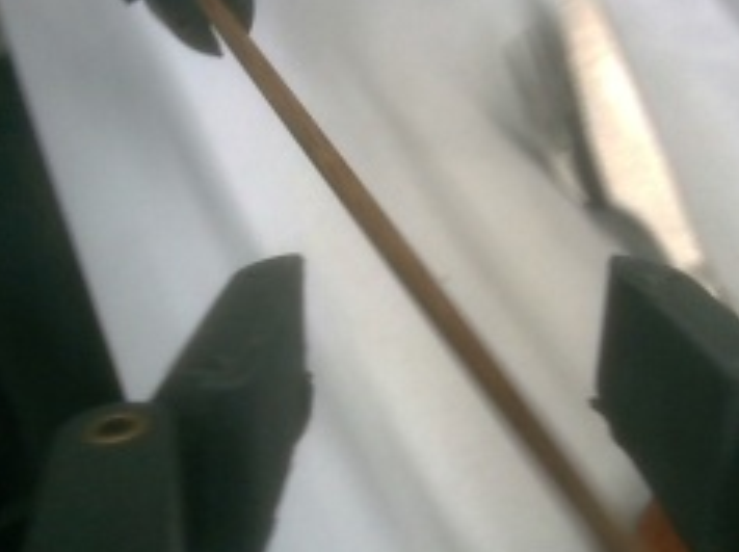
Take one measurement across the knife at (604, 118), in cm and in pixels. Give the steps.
Physical size: about 2.1 cm
Endpoints: (583, 127), (644, 102)
Size in pixels = sqrt((644 - 583)^2 + (127 - 102)^2) = 66 px
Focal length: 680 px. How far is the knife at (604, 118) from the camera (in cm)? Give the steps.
Distance from the camera = focal length * physical size / size in pixels = 680 * 2.1 / 66 = 21.6 cm
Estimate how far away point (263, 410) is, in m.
0.073
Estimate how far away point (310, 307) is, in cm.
20.6
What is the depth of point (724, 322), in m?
0.079
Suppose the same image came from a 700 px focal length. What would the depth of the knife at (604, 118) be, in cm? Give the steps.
Distance from the camera = focal length * physical size / size in pixels = 700 * 2.1 / 66 = 22.3 cm
